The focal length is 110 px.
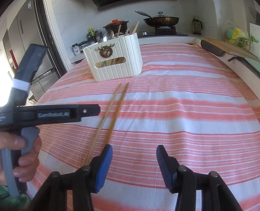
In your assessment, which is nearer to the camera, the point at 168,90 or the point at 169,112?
the point at 169,112

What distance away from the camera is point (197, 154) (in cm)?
11.8

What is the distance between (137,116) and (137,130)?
0.108 feet

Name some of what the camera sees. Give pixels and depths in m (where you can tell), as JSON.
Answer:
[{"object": "chopsticks", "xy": [115, 116], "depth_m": 0.210}, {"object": "pan", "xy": [160, 20]}, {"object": "fridge", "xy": [30, 27]}, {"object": "holder", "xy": [115, 58], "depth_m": 0.294}]

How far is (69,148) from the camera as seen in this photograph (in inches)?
6.80

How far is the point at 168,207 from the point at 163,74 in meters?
0.306

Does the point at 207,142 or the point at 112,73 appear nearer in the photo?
the point at 207,142

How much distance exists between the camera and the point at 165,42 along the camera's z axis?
0.646 metres

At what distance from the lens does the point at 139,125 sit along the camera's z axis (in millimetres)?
182

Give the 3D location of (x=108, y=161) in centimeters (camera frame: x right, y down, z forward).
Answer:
(-2.0, 5.2, 9.3)

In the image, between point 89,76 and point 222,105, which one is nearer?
point 222,105

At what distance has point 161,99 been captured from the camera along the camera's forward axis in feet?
0.723

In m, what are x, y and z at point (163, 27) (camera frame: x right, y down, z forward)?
(0.289, -0.706, 0.788)

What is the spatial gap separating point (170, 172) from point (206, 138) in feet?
0.351

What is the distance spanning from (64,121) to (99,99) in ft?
0.556

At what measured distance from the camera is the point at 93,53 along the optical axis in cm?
28.9

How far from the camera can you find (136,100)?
0.236 m

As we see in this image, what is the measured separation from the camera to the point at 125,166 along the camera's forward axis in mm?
132
